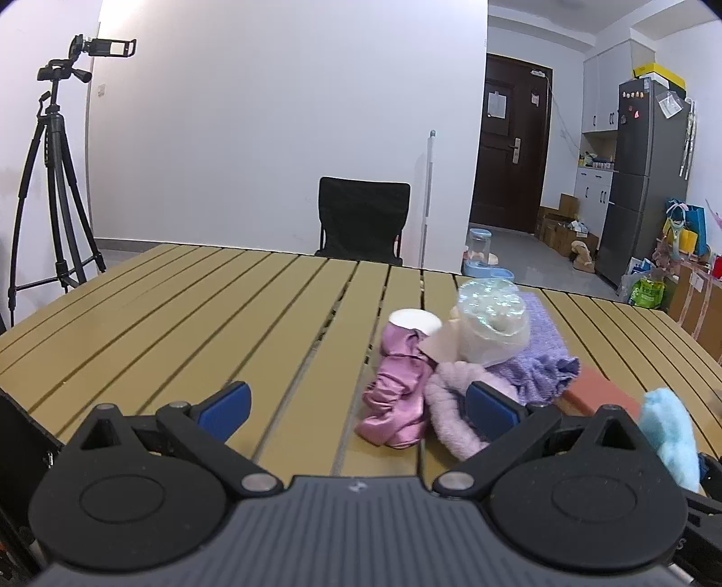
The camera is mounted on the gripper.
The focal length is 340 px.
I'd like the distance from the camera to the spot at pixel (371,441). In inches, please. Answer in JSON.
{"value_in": 9.6}
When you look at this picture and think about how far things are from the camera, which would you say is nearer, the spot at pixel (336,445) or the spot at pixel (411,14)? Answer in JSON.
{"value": "spot at pixel (336,445)"}
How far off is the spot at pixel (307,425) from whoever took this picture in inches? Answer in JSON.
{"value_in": 10.2}
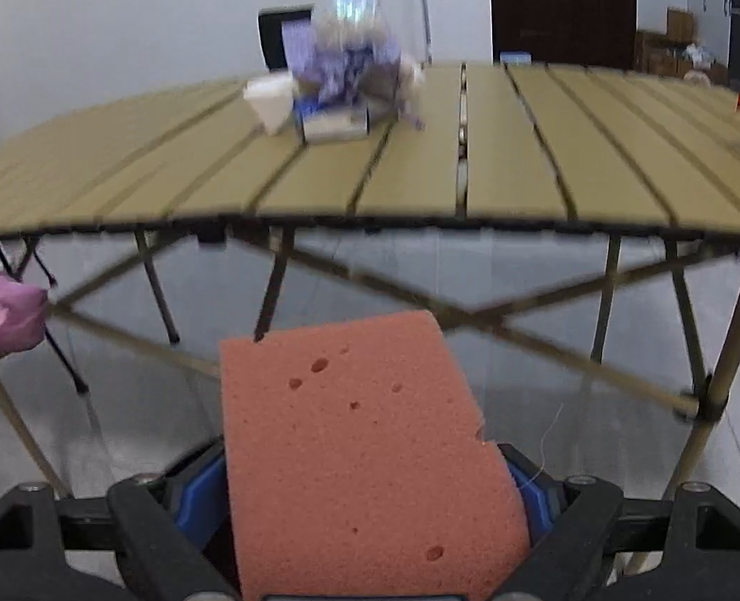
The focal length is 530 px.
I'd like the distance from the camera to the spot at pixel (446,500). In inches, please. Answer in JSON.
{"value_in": 4.1}
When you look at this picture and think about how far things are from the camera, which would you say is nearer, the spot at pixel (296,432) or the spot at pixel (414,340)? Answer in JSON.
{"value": "spot at pixel (296,432)"}
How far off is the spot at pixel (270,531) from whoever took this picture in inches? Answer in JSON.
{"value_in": 3.9}
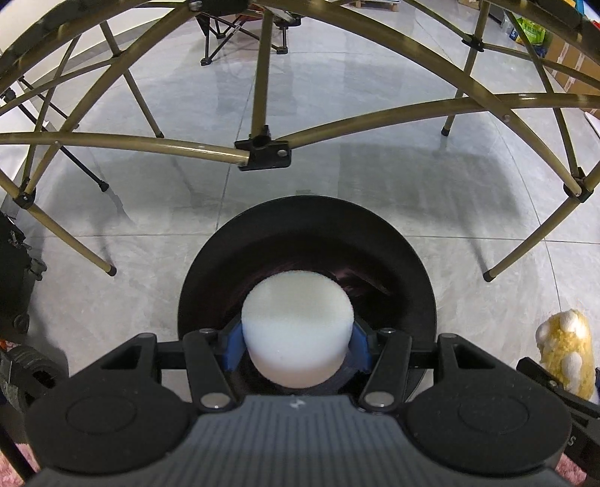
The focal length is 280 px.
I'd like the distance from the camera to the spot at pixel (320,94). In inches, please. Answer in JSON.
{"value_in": 29.5}
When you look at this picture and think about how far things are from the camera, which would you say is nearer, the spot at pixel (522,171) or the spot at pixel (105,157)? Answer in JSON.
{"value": "spot at pixel (522,171)"}
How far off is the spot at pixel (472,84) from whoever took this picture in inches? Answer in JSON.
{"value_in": 5.5}
